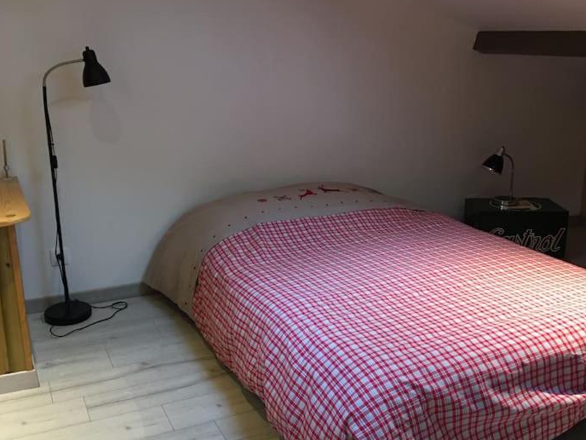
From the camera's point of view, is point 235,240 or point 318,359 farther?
point 235,240

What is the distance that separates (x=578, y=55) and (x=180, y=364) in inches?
99.4

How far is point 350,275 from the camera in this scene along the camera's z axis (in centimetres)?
270

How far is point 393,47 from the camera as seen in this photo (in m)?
3.88

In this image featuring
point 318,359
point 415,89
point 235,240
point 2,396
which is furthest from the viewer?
point 415,89

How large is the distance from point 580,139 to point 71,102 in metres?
3.45

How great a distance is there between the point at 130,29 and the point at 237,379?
69.1 inches

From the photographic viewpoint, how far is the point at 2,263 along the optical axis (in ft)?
8.37

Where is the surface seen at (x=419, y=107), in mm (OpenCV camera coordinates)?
(776, -693, 4067)

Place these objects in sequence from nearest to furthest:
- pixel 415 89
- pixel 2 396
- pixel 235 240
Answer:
1. pixel 2 396
2. pixel 235 240
3. pixel 415 89

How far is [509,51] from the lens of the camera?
3.85 metres

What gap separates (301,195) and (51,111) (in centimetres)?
131

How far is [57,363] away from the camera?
281 centimetres

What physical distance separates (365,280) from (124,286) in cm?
147

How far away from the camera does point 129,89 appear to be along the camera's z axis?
328cm

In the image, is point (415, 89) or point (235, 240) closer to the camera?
point (235, 240)

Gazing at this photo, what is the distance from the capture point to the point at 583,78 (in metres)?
4.52

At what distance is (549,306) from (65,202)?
227cm

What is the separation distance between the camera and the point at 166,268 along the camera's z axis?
131 inches

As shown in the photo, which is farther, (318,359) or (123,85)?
(123,85)

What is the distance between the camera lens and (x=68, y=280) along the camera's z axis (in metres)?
3.37

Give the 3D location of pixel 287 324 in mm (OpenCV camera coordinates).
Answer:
(-20, 364, 2297)

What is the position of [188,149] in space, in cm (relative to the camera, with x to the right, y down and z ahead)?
(-55, -37, 348)
